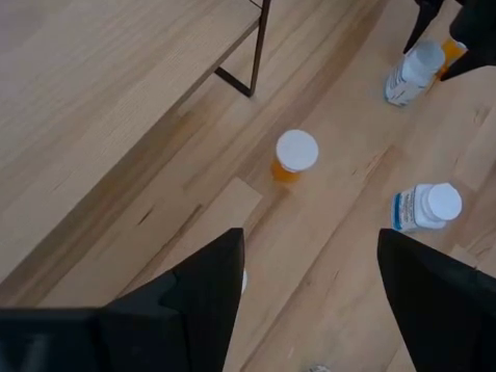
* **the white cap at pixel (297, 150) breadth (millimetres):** 45
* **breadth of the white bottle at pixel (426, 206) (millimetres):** 48
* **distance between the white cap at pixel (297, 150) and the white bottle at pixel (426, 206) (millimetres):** 147
